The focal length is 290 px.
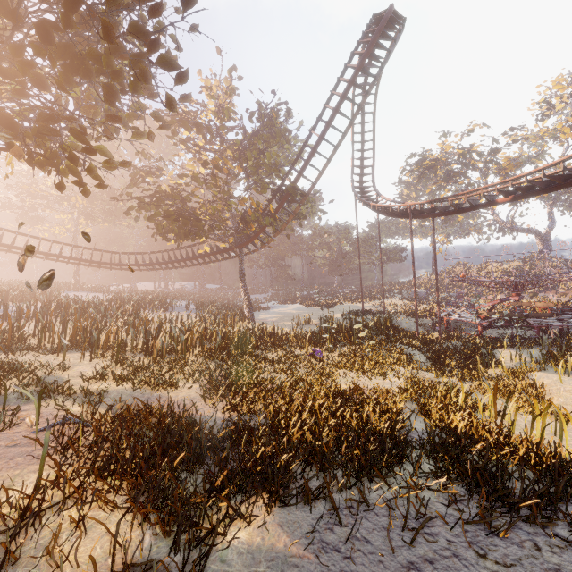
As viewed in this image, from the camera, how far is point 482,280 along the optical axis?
2502cm

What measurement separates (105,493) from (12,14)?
23.8 ft

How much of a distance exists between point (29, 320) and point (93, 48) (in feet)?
53.0

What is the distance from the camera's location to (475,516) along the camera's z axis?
12.2 ft

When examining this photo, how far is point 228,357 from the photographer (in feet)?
37.5

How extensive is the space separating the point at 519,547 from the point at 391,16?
2540 centimetres

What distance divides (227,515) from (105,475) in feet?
6.56

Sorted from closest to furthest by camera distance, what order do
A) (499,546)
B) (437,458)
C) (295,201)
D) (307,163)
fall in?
1. (499,546)
2. (437,458)
3. (307,163)
4. (295,201)

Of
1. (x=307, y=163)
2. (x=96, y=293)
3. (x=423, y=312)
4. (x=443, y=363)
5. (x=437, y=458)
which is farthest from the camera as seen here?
(x=96, y=293)

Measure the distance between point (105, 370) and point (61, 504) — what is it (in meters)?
6.59

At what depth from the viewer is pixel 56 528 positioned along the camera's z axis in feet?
10.0

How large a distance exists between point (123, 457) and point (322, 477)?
3.23 meters

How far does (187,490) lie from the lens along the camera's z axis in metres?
4.04

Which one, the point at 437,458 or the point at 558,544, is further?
the point at 437,458

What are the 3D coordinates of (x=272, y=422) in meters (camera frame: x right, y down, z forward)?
(-0.28, 2.80, 5.88)

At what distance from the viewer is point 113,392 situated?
293 inches

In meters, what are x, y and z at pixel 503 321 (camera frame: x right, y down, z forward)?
(18.27, 2.96, 24.02)

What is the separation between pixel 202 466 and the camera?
4547 millimetres

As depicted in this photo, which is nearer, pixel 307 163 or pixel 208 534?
pixel 208 534

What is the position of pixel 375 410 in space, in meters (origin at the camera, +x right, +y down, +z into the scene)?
(2.35, 3.26, 7.48)

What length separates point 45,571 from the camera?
2.76 m

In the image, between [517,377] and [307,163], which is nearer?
[517,377]

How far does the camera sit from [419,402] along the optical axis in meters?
7.45
